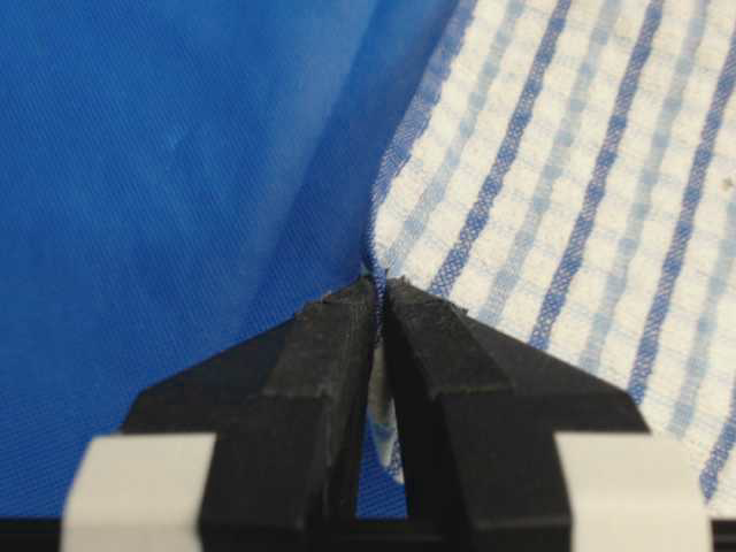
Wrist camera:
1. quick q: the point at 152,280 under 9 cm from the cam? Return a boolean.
False
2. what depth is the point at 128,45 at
~22.3 cm
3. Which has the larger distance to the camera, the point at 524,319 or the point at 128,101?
The point at 128,101
